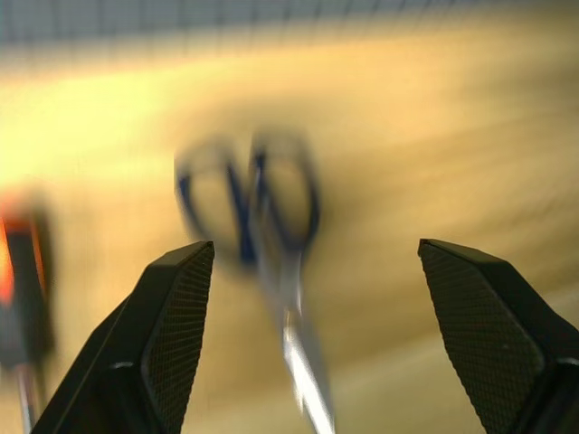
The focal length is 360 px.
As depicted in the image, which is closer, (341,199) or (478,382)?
(478,382)

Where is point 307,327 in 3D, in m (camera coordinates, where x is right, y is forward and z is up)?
(0.009, 0.171, -0.052)

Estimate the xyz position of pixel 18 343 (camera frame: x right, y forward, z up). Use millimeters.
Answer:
(-123, 161, -57)

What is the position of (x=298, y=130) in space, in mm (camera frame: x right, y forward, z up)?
(6, 223, 55)

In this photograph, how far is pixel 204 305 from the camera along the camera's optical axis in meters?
0.09

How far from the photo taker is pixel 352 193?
209 millimetres

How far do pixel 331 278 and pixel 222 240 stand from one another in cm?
6.0

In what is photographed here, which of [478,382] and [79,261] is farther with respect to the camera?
[79,261]

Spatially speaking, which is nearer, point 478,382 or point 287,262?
point 478,382

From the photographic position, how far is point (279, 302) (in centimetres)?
17.6

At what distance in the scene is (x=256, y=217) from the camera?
0.20m

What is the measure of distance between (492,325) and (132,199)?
0.582 ft

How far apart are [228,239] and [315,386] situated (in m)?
0.08

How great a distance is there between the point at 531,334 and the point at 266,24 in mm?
252

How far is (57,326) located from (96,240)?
4.4 cm

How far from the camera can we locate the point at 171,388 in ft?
0.22

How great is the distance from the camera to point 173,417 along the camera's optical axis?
0.07 metres

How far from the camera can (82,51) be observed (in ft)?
0.75

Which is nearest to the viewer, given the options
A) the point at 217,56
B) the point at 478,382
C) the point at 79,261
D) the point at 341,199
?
the point at 478,382

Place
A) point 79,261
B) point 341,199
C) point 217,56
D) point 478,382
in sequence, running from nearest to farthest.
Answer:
point 478,382, point 79,261, point 341,199, point 217,56

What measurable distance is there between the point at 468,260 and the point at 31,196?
0.21 meters

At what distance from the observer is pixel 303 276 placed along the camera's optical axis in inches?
7.22

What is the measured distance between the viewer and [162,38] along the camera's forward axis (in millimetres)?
235
